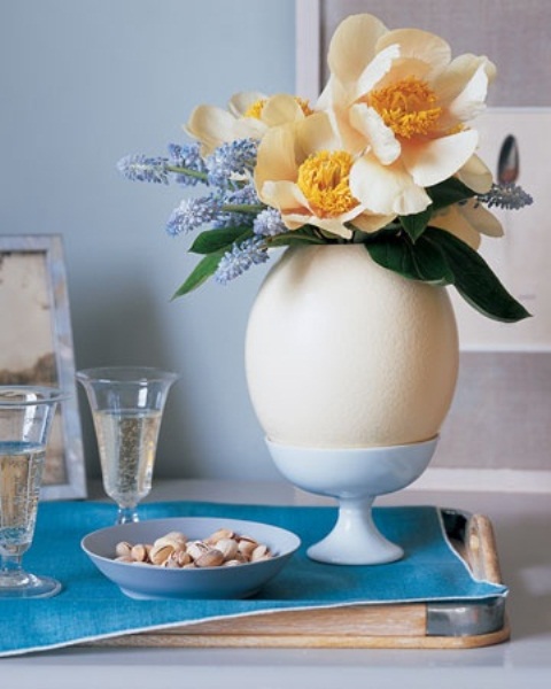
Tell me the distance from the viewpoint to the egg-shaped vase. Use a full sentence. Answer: The distance between the lens and the egg-shaped vase is 1.133 m.
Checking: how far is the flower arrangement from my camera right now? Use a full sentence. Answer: The image puts the flower arrangement at a depth of 1.117 m.
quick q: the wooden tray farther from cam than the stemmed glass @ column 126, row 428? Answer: no
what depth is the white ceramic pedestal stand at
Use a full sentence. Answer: From the lens, the white ceramic pedestal stand is about 1.173 m away.
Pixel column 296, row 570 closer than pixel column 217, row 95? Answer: yes
